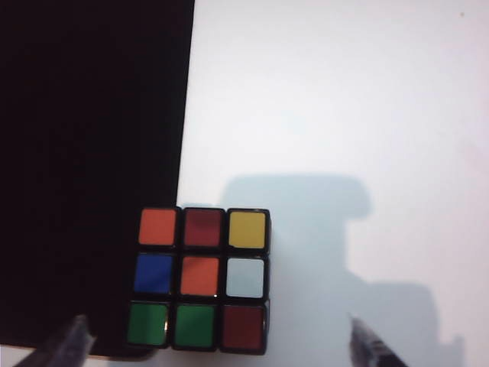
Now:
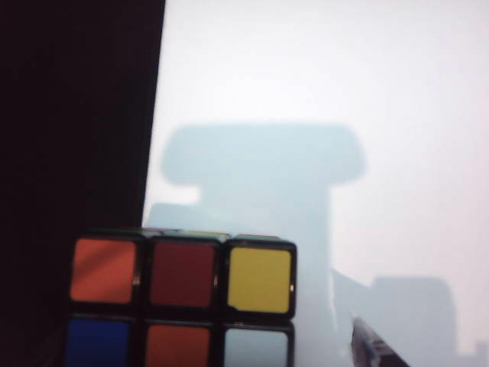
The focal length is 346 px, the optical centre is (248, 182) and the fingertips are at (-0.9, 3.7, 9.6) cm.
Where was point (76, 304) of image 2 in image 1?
[142, 246]
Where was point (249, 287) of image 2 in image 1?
[241, 234]
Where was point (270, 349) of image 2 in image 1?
[254, 270]
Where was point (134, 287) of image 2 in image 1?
[175, 236]
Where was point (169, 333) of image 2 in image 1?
[195, 261]
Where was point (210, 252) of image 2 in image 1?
[218, 215]
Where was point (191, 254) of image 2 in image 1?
[207, 216]
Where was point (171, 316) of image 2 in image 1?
[196, 252]
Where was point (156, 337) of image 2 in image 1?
[187, 264]
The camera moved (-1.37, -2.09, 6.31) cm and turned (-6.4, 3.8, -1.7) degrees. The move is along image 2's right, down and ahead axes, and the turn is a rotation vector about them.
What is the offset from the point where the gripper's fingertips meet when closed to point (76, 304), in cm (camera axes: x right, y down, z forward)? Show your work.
Same point in image 1: (142, 246)
Lens distortion: small
Corrected for the turn = (142, 246) rotated by (6.4, -3.8, 1.7) degrees = (117, 204)
Disparity in y = 204 - 304 = -100 px
Pixels from centre = 204 - 182 = 22 px
Depth = (focal length * move down - pixels from centre * move ahead) / disparity = (346 * (-2.09) - 22 * 6.31) / (-100) = (-723.14 - 138.82) / (-100) = -861.96 / (-100) = 8.6 cm
Right of the camera = (x - centre x) * depth / focal length = (76 - 248) * 8.6 / 346 = -4.3 cm
Down from the camera = (y - centre y) * depth / focal length = (304 - 182) * 8.6 / 346 = 3.0 cm
From the fingertips = (right, down, depth) - fingertips = (-4.3, 3.0, 8.6) - (-0.9, 3.7, 9.6) = (-3.4, -0.7, -1.0) cm
Would the fingertips close on that exact spot? maybe
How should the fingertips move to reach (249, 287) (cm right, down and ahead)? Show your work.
Same point in image 1: (241, 234)
Lens distortion: small
Corrected for the turn = (241, 234) rotated by (6.4, -3.8, 1.7) degrees = (217, 195)
Disparity in y = 195 - 287 = -92 px
Pixels from centre = 195 - 182 = 13 px
Depth = (focal length * move down - pixels from centre * move ahead) / disparity = (346 * (-2.09) - 13 * 6.31) / (-92) = (-723.14 - 82.03) / (-92) = -805.17 / (-92) = 8.8 cm
Right of the camera = (x - centre x) * depth / focal length = (249 - 248) * 8.8 / 346 = 0.0 cm
Down from the camera = (y - centre y) * depth / focal length = (287 - 182) * 8.8 / 346 = 2.7 cm
From the fingertips = (right, down, depth) - fingertips = (0.0, 2.7, 8.8) - (-0.9, 3.7, 9.6) = (0.9, -1.0, -0.8) cm
Would the fingertips close on that exact spot? maybe
